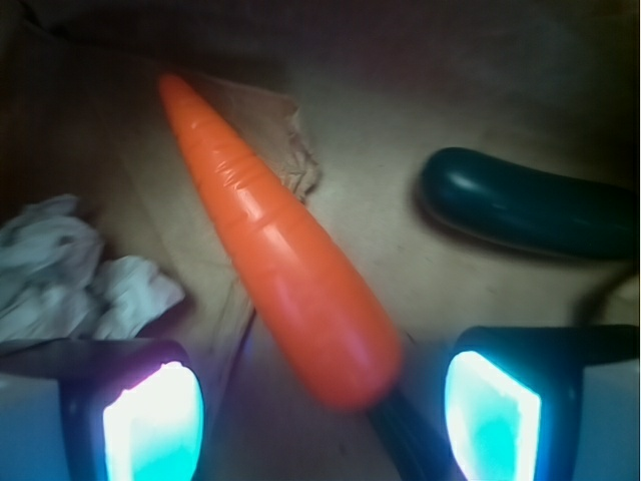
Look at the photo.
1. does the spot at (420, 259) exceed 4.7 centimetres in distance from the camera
yes
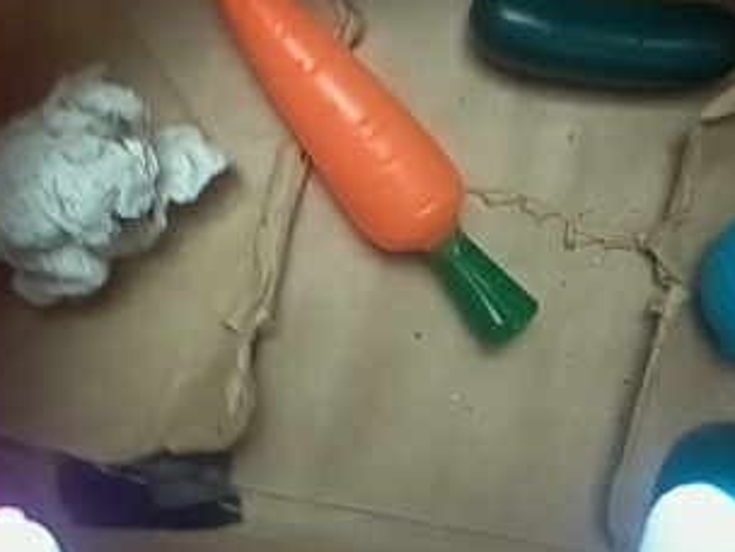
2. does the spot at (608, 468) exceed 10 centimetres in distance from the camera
yes
